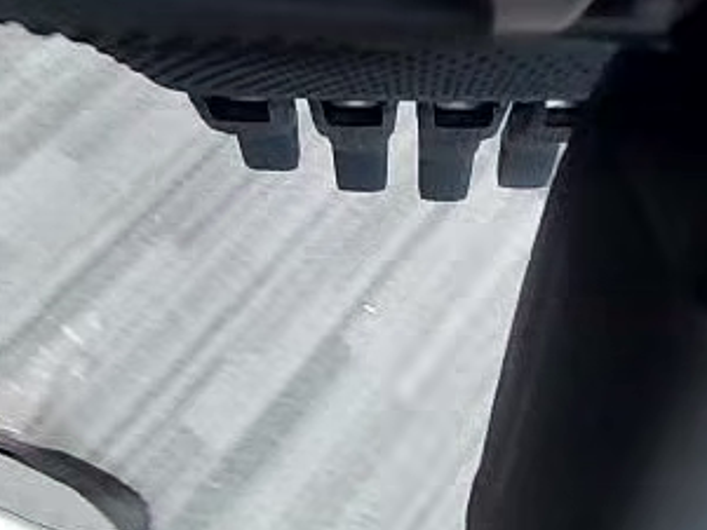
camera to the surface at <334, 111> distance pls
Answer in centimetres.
12.6 cm from the camera.

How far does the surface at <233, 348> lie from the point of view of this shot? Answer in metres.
It's about 0.604 m away.

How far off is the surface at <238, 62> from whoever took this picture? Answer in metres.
It's roughly 0.069 m from the lens.

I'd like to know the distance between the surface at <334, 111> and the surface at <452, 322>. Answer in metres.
Approximately 0.568 m.

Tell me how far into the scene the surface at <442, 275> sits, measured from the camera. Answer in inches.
26.7 in.

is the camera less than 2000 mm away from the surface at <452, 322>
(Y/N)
Y

